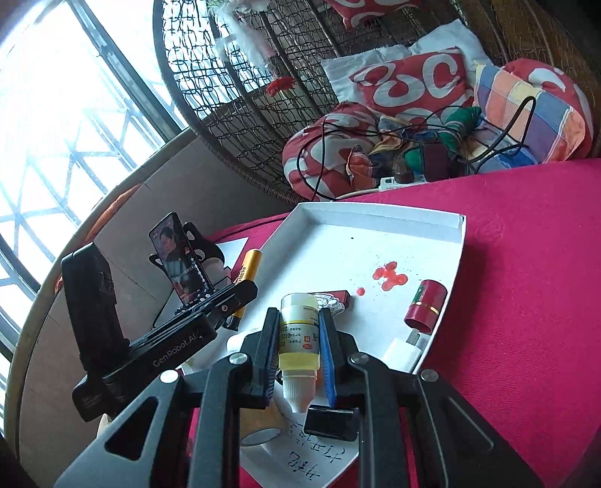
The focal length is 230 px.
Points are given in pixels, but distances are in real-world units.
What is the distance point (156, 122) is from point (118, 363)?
794 mm

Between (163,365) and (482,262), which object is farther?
(482,262)

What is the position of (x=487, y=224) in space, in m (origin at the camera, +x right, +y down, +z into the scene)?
(0.216, -0.033, 0.197)

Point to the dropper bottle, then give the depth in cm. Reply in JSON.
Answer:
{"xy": [298, 338], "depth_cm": 10.4}

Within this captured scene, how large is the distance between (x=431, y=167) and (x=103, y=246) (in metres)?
0.64

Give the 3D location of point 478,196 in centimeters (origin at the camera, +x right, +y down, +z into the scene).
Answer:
(23.2, -7.3, 22.5)

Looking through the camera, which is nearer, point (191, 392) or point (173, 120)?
point (191, 392)

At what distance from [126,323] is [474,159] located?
0.78 meters

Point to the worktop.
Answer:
(526, 300)

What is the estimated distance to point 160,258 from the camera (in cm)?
35.3

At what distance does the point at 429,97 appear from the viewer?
18.08 inches

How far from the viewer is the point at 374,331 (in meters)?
0.20

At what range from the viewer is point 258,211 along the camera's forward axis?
0.76 metres

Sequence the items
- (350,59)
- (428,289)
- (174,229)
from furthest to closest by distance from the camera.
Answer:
(350,59) > (174,229) > (428,289)

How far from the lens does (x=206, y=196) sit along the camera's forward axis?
61.0 centimetres

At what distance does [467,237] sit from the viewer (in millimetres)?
207

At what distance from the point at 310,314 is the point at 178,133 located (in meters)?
0.77

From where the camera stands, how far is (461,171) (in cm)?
29.5

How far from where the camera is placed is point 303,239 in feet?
1.19
